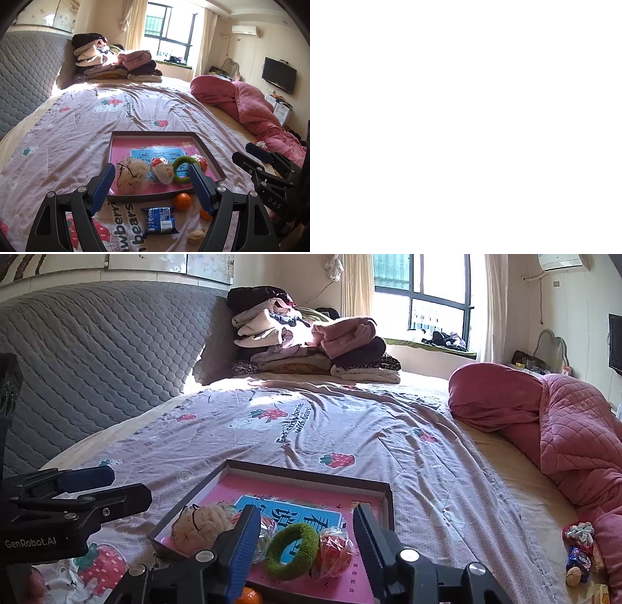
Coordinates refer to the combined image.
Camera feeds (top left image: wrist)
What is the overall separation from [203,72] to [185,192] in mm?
3128

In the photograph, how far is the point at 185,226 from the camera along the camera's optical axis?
183 mm

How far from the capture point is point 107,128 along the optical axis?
1.372 feet

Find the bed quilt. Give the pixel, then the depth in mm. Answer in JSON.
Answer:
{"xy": [77, 135], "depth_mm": 356}

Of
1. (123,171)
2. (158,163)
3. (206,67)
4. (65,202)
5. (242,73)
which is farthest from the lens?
(206,67)

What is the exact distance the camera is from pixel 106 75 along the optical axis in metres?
1.080

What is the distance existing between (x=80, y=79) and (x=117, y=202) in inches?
49.14

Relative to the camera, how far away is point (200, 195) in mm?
80

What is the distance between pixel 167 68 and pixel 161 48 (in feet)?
2.839

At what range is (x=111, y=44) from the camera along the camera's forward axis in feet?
6.461

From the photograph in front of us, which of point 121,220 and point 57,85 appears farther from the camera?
point 57,85

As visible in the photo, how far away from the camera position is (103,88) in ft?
2.485

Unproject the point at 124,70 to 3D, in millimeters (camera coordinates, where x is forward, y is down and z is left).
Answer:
(1137, -665, 304)

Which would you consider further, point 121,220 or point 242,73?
point 242,73

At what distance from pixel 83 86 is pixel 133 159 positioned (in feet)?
2.678

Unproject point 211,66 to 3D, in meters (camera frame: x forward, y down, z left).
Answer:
(2.634, -1.817, -1.604)

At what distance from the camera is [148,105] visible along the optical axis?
0.639 m

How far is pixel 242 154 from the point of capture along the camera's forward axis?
12.8cm
